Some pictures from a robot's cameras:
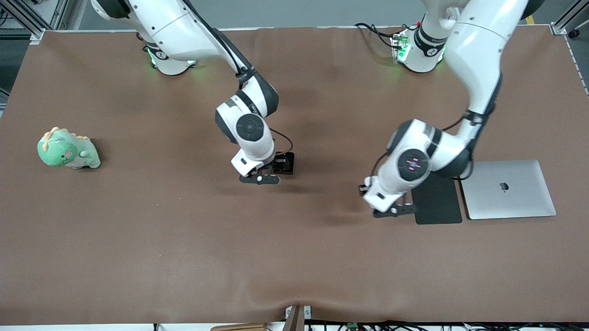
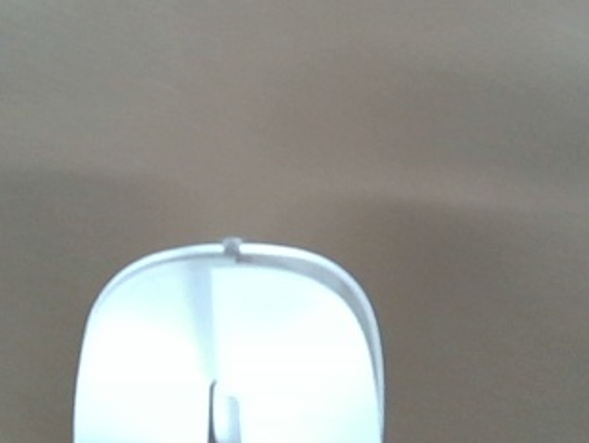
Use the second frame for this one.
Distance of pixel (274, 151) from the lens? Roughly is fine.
about 9 inches
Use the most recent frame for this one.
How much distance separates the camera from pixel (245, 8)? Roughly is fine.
about 9 inches
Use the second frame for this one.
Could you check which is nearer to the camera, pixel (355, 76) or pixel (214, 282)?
pixel (214, 282)
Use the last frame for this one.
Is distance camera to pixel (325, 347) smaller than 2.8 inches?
no
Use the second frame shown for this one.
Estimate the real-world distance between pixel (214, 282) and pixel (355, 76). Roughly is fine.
about 5 inches
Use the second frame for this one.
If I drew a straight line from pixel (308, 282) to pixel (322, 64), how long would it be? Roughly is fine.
about 5 inches
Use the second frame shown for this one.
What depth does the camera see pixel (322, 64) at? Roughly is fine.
about 9 inches
